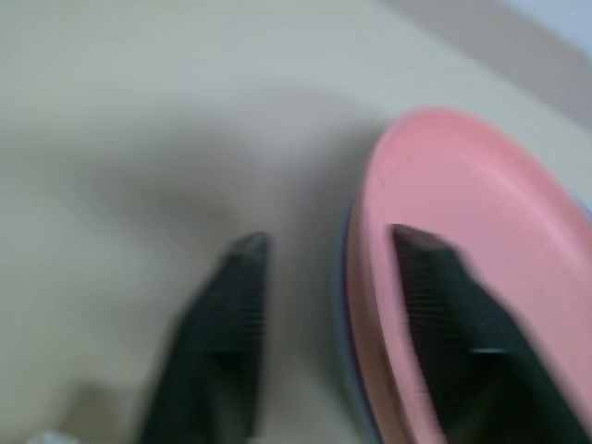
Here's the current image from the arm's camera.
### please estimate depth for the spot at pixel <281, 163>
roughly 18.4 centimetres

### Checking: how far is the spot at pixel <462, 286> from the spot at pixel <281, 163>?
roughly 12.6 centimetres

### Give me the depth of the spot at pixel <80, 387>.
roughly 10.7 centimetres

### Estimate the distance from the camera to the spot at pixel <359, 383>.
roughly 9.9 centimetres

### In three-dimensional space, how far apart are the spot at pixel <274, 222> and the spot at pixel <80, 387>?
roughly 9.1 centimetres

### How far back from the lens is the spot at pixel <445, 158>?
roughly 20.2 centimetres

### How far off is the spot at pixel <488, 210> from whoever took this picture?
roughly 21.3 centimetres

